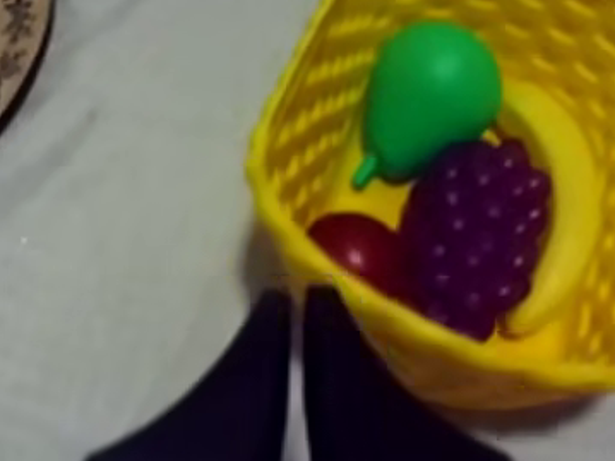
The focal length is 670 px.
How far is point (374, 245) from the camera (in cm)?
26.9
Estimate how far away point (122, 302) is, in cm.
27.7
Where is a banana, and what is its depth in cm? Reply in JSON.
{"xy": [574, 206], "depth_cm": 30.5}
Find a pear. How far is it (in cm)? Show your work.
Pixel: (430, 91)
Endpoints: (423, 168), (445, 22)
Apparent span = √((445 − 423)² + (168 − 22)²) = 148 px
Real span ≈ 6.8 cm
Distance from the camera = focal length × real span ÷ apparent span = 670 × 6.8 ÷ 148 = 30.8 cm
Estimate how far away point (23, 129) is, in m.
0.318
